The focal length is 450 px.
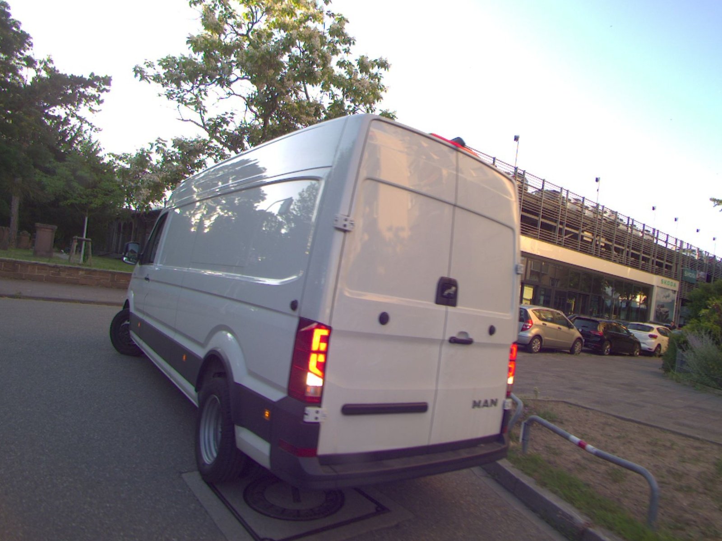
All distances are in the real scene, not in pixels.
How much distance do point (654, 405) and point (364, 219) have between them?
7.22 meters

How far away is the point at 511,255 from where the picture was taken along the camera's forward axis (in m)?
3.36

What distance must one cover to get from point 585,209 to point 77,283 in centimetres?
3296

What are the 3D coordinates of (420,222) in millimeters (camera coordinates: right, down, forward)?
(379, -289, 2788)

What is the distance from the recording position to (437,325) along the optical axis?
9.33 feet

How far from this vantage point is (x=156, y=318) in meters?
5.18

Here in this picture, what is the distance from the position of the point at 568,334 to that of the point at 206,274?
14.8 m

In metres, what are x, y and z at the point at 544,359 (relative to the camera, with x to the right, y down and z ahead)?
(5.40, 2.50, 12.64)

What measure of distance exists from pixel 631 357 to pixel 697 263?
38271 mm

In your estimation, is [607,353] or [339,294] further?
[607,353]

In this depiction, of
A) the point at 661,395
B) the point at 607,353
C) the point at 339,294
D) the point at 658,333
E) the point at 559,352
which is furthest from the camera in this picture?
the point at 658,333

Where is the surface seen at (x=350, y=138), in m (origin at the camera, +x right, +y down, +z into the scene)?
(-0.06, -0.74, 2.63)

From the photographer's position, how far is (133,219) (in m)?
52.7

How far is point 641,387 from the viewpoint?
29.5ft

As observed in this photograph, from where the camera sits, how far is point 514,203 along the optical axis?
3.40 meters

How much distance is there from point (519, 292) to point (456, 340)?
0.86 m

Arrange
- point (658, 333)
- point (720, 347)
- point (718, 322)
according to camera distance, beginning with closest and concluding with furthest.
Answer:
point (718, 322) → point (720, 347) → point (658, 333)

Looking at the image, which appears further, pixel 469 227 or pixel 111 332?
pixel 111 332

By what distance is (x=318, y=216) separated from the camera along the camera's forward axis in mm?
2637

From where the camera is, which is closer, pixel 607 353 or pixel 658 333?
pixel 607 353

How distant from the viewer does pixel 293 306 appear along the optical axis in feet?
8.63

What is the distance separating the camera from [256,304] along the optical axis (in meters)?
3.02

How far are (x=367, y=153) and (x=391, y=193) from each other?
0.86ft
